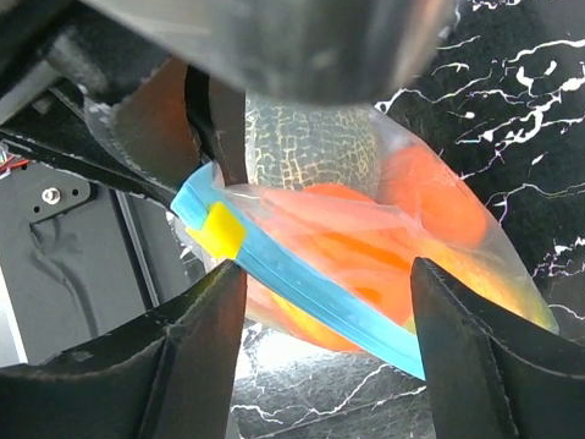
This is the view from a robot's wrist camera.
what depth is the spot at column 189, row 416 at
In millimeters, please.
93
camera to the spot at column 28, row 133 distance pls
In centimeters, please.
12.2
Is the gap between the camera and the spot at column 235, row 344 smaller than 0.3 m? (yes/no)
Yes.
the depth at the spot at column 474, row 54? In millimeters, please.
350
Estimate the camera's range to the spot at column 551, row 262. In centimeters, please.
33.3
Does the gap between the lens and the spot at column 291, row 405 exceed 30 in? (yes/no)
No.
